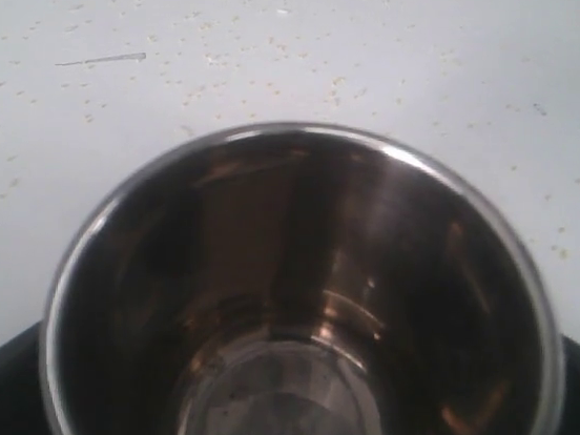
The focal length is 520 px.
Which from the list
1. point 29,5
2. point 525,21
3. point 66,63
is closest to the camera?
point 66,63

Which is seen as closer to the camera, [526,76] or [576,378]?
[576,378]

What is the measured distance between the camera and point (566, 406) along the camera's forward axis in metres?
0.09

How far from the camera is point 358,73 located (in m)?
0.23

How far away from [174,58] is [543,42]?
175mm

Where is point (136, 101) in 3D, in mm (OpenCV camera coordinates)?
(-62, -47, 206)

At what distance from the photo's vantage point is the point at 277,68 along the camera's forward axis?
8.88 inches

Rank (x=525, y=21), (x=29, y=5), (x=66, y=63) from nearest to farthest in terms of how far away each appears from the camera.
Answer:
(x=66, y=63) → (x=29, y=5) → (x=525, y=21)

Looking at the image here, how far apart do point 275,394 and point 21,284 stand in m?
0.08

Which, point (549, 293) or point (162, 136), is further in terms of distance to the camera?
point (162, 136)

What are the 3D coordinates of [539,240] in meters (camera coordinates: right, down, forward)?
(0.084, 0.008, 0.178)

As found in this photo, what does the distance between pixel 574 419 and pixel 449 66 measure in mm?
181

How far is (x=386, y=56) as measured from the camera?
0.24 metres

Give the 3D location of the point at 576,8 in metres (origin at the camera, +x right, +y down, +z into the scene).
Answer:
(0.150, -0.109, 0.274)

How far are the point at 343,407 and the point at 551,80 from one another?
17.9 centimetres

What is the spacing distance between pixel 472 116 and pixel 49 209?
0.17 metres

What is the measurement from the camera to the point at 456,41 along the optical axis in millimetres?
248

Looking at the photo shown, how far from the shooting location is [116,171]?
0.18 m

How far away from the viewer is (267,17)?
9.84 inches

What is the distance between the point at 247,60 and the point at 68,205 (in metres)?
0.10

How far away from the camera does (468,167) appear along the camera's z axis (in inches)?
7.74

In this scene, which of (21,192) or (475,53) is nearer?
(21,192)

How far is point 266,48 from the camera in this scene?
23.4 cm
